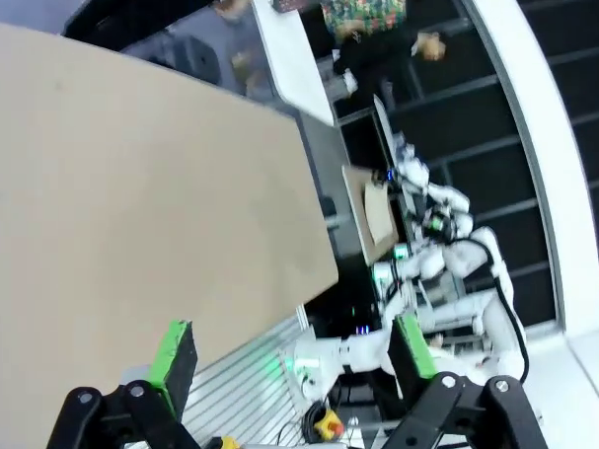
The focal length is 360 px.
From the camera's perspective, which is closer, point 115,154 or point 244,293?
point 115,154

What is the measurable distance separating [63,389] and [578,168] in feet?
15.93

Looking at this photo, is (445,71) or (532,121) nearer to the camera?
(532,121)

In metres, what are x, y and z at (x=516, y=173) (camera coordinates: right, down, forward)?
(2.725, -0.645, 3.897)

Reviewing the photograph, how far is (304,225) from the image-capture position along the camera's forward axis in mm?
1105

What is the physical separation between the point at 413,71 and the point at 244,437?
182.34 inches

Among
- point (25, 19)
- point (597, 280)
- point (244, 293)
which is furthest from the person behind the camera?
point (597, 280)

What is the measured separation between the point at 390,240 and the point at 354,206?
71.5cm

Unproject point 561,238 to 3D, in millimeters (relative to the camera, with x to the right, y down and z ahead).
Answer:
(3218, 164, 3581)

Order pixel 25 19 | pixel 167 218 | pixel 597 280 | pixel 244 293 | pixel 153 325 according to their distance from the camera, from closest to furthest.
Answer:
pixel 153 325
pixel 167 218
pixel 244 293
pixel 25 19
pixel 597 280

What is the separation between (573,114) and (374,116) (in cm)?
260.6

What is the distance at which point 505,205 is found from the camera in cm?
403.2

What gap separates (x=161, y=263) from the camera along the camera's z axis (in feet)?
1.84

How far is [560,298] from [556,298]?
10.1cm

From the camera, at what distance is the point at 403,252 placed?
111.32 inches

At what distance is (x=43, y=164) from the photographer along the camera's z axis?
0.40 metres

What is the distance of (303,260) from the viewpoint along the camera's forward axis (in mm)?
1047

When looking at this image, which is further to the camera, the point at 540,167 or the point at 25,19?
the point at 540,167

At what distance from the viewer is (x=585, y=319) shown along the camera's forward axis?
3.48 m

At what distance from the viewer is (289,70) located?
1373mm

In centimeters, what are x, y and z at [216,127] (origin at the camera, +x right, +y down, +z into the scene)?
(-19.4, -22.8, 80.7)

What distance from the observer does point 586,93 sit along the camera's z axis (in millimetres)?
3179

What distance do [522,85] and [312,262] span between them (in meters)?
4.04
